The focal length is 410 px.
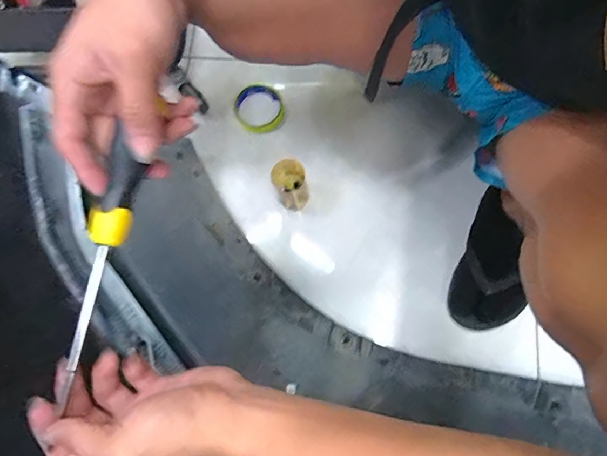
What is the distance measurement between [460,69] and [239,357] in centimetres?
48.9

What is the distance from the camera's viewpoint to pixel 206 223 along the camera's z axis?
63.8 cm

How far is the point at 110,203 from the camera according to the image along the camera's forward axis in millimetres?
282

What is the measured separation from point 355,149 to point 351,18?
0.283 metres

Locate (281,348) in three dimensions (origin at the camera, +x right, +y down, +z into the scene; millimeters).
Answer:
(-33, 179, 604)

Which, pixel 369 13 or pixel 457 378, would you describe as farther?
pixel 457 378

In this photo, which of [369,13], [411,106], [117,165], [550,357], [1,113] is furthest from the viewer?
[411,106]

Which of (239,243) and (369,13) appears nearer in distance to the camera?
(369,13)

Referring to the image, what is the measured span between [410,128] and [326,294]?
309 mm

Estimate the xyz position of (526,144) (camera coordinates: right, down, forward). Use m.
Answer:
(0.220, -0.083, 0.402)

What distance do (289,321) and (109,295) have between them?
0.255m

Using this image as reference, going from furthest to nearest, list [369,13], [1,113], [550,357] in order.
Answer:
[550,357] > [1,113] > [369,13]

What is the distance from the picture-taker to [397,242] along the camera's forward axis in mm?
638

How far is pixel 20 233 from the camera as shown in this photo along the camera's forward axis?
1.660 feet

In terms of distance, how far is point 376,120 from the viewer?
2.262ft

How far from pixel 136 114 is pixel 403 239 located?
0.472m

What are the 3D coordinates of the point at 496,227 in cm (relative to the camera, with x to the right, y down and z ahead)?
(27.0, 0.0, 57.0)

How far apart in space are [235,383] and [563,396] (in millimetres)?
493

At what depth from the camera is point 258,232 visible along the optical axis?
2.101ft

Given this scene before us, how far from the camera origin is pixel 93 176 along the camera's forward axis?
0.282 meters

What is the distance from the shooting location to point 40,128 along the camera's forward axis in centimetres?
54.3

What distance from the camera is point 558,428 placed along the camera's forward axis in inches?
21.73

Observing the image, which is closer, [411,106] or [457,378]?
[457,378]
